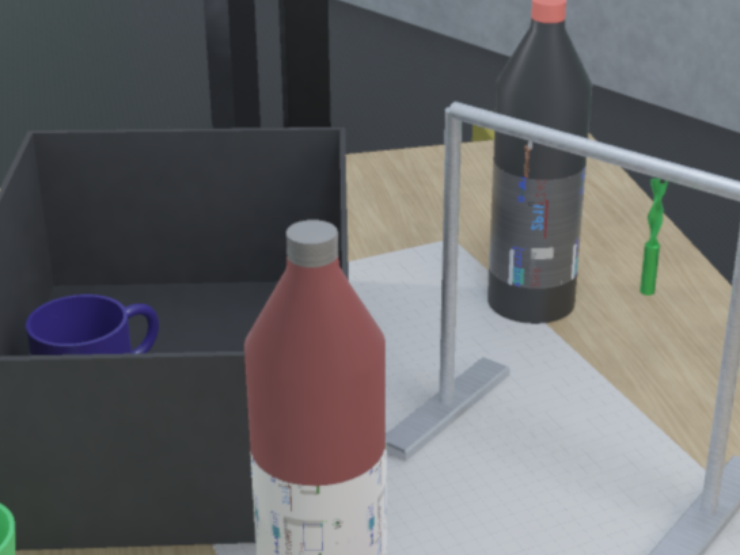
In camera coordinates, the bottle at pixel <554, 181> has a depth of 4.0 feet.
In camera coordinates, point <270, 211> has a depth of 4.4 feet.
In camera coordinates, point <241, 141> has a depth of 4.3 feet.
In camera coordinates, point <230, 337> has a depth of 4.2 feet.
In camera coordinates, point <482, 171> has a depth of 5.3 feet.
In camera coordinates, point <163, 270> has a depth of 4.5 feet.
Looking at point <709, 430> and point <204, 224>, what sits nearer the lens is point <709, 430>.
